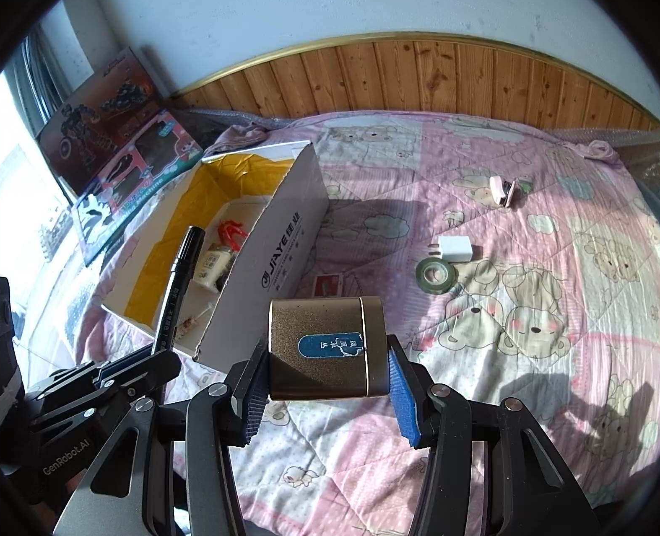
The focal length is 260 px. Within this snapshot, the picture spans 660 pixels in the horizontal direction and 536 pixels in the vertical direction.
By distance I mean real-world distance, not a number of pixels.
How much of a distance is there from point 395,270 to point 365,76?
0.50m

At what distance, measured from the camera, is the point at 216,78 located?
568mm

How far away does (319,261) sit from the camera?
36.2 centimetres

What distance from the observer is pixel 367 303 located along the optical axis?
11.8 centimetres

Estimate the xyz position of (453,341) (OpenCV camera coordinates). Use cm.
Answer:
(13.7, 8.0, 25.4)

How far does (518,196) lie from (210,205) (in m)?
0.56

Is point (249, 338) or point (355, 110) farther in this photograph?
point (355, 110)

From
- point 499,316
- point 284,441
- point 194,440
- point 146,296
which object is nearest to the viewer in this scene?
point 194,440

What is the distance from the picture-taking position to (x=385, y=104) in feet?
1.81

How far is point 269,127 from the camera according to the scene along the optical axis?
0.68 m

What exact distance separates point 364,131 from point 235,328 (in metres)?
0.53

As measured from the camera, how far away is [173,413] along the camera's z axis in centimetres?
6.3

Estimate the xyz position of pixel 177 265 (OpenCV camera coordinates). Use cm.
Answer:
(-9.6, -0.2, 14.3)

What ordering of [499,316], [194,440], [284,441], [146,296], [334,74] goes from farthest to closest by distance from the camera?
1. [334,74]
2. [146,296]
3. [499,316]
4. [284,441]
5. [194,440]

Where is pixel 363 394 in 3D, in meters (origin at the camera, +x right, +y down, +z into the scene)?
(0.015, 0.055, 0.101)

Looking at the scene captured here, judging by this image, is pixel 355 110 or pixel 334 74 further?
pixel 355 110

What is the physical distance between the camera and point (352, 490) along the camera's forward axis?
186 mm

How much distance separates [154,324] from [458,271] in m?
0.46

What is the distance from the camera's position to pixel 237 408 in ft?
0.23

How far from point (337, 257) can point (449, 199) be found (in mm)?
204

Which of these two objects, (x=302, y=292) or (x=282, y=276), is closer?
(x=282, y=276)

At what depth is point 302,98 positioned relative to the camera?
597mm
